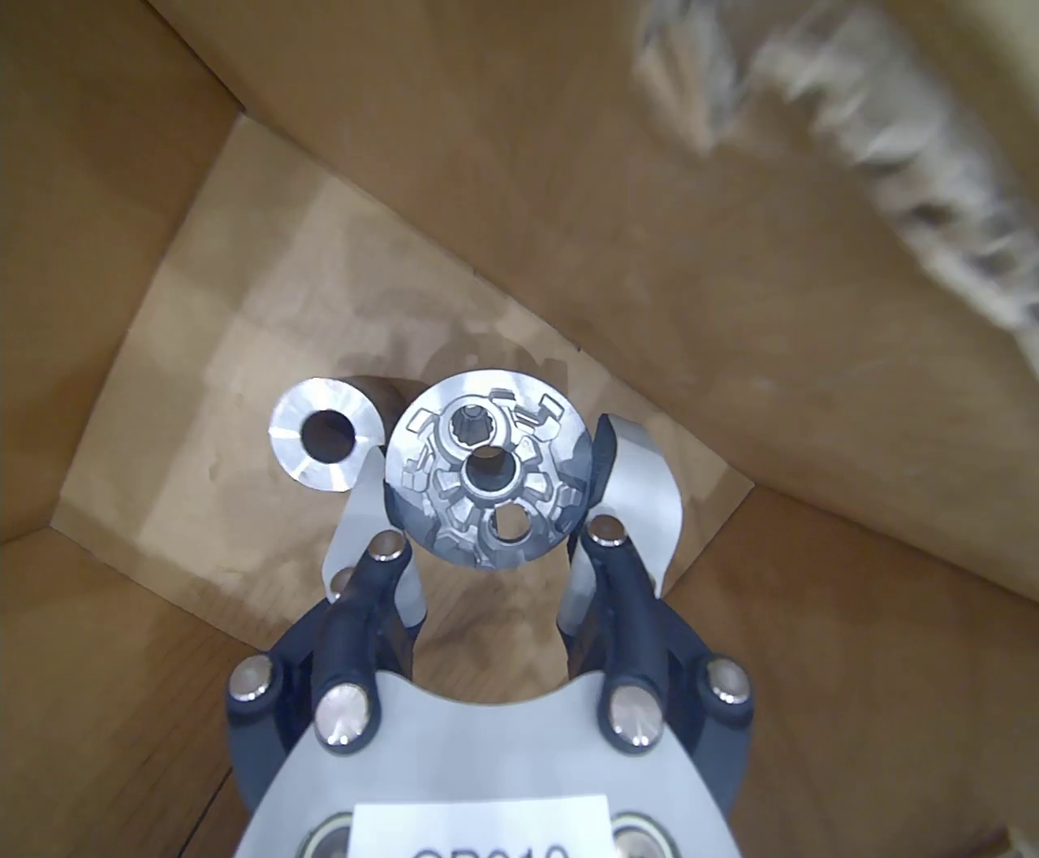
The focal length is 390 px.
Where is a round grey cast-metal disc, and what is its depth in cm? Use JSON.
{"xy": [480, 518], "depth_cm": 10.5}
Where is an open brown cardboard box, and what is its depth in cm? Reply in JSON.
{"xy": [568, 244], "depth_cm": 8.7}
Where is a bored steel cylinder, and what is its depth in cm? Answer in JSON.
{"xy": [323, 434], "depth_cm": 13.6}
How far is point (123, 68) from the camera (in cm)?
10.1
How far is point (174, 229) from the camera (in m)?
0.16
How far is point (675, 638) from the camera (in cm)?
7.5
